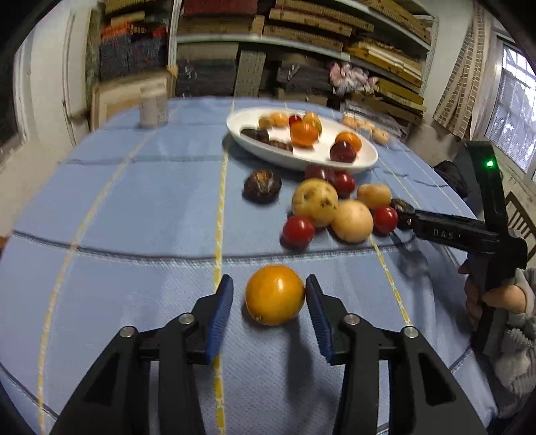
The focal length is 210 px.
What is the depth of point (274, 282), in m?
0.106
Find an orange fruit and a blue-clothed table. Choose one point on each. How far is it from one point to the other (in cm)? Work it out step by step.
Orange fruit: pixel (275, 294), depth ≈ 10.1 cm
Blue-clothed table: pixel (133, 200), depth ≈ 19.4 cm
Gap across the image ≈ 16.7 cm
Depth gap = 19.4 - 10.1 = 9.3 cm
Total distance = √(gap across the image² + depth gap²) = √(16.7² + 9.3²) = 19.1 cm
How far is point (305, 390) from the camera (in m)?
0.100
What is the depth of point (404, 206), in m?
0.201
